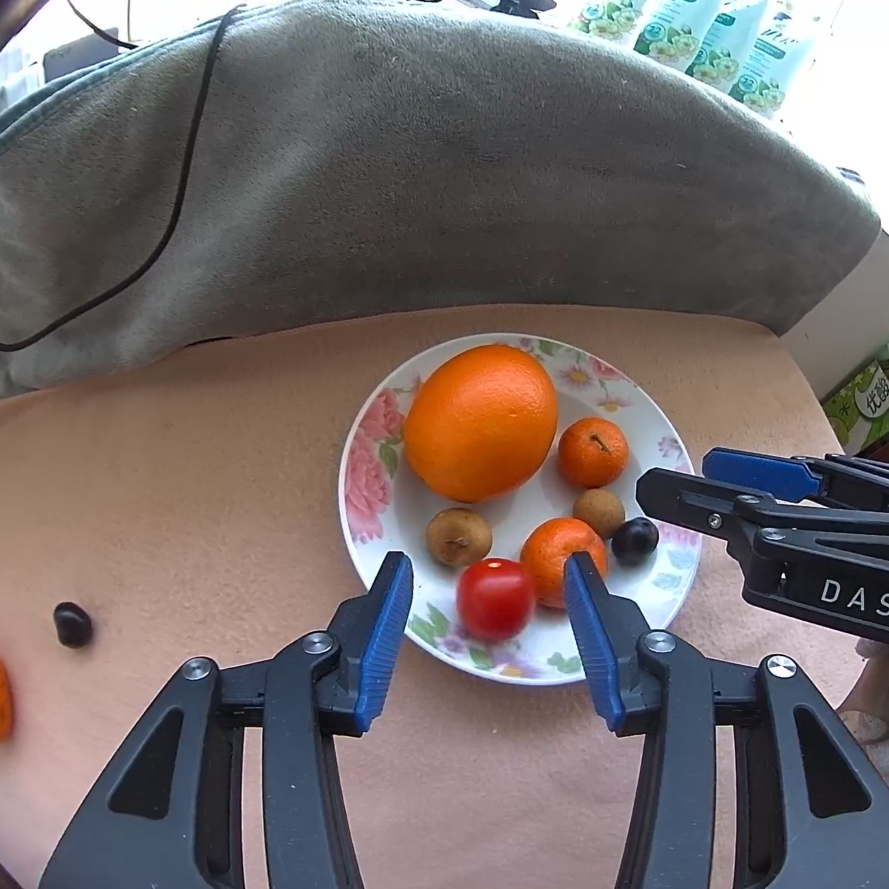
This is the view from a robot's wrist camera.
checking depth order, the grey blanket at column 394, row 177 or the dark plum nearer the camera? The grey blanket.
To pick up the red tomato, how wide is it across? Approximately 33 millimetres.
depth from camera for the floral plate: Approximately 178 millimetres.
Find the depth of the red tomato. Approximately 158 millimetres.
